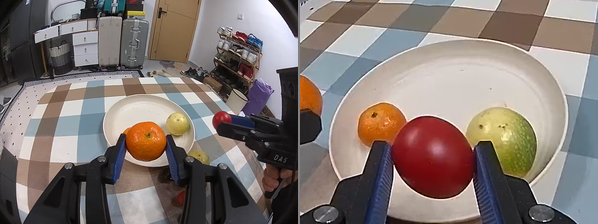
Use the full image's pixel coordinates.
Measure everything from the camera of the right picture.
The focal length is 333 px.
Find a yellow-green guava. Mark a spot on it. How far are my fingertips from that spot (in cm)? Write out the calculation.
Where the fingertips would meet: at (435, 163), depth ≈ 12.9 cm
Yellow-green guava: at (503, 139), depth ≈ 20.5 cm
Ahead = object depth − fingertip depth = 20.5 − 12.9 = 7.6 cm
Right of the fingertips ≈ 4.4 cm
Down from the fingertips ≈ 0.6 cm
Straight-line distance = √(ahead² + right² + down²) = √(7.6² + 4.4² + 0.6²) = 8.8 cm
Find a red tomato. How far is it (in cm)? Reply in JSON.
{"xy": [433, 157], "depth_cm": 10.9}
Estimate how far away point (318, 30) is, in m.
0.49
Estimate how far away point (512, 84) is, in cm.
30.1
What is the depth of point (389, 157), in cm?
11.4
